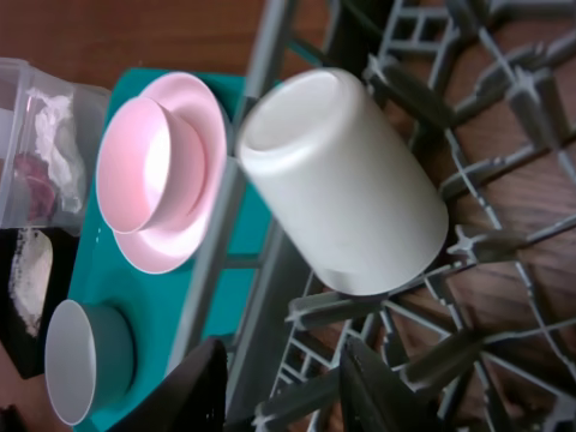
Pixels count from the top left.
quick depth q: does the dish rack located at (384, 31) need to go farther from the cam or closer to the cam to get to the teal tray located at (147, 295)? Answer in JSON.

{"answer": "farther"}

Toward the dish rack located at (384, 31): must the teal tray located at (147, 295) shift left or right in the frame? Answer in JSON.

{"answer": "right"}

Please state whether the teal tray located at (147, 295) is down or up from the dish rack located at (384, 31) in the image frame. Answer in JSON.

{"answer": "down"}

